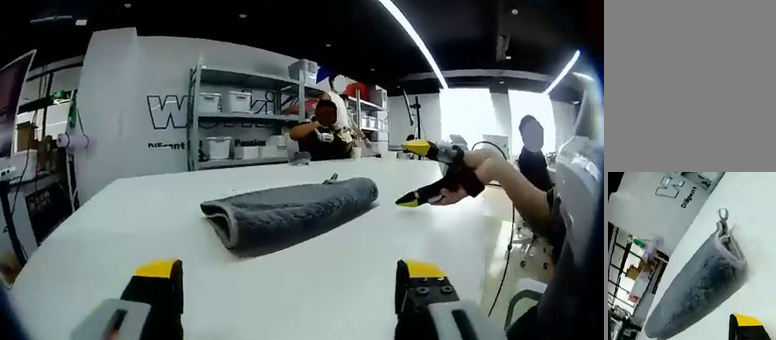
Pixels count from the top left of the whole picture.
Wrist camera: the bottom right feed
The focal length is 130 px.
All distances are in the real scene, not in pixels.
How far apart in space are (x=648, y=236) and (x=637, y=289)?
4.265 feet

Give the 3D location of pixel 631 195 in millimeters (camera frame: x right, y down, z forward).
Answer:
(-1372, -1456, 2512)

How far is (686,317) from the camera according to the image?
0.741 ft

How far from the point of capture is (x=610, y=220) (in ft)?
9.01

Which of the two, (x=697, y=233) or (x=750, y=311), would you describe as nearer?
(x=750, y=311)

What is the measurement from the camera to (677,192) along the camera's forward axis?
8.384ft

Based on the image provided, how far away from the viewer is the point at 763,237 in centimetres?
19.9

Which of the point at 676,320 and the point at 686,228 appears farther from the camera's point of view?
the point at 686,228

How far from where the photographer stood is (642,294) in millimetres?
2285

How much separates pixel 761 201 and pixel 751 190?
13.5cm

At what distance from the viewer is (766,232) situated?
0.643ft

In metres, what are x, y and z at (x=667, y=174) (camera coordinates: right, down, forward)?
(-0.489, -1.822, 2.383)

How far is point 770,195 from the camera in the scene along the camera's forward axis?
0.762 ft

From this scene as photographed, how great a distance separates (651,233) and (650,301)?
154.1cm

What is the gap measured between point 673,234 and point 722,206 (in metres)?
2.29

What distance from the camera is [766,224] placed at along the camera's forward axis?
0.21 metres

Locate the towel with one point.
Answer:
(698, 283)

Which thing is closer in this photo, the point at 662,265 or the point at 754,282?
the point at 754,282
